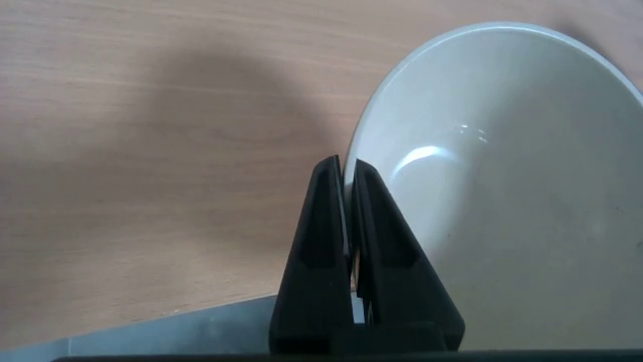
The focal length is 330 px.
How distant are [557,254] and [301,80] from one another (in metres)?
0.188

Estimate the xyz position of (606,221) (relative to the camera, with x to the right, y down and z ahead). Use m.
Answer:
(0.123, 0.016, 0.137)

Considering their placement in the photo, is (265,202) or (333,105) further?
(333,105)

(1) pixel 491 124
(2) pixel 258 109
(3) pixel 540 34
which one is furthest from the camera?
(2) pixel 258 109

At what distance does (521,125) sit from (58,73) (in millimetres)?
237

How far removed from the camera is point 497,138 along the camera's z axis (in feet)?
0.520

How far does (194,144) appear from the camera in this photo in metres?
0.186

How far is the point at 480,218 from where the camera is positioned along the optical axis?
16.4 cm

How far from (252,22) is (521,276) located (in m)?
0.241

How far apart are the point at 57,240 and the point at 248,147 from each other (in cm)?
10.4

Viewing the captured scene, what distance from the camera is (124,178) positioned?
0.536ft

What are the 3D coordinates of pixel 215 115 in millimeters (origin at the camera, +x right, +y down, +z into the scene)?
(-64, -43, 200)

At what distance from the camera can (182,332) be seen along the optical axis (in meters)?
0.150

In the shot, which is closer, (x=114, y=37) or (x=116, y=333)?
(x=116, y=333)

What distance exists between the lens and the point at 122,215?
15.6 centimetres

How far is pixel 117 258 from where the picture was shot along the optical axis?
0.148 m

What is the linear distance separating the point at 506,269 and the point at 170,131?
190 millimetres

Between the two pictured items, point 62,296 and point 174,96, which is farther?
point 174,96

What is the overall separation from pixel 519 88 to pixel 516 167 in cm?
3.8

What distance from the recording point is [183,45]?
0.212 meters

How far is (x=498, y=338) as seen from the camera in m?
0.137

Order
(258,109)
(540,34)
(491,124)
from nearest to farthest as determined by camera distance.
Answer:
(540,34) < (491,124) < (258,109)

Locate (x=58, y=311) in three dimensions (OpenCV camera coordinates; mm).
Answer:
(-107, 52, 132)
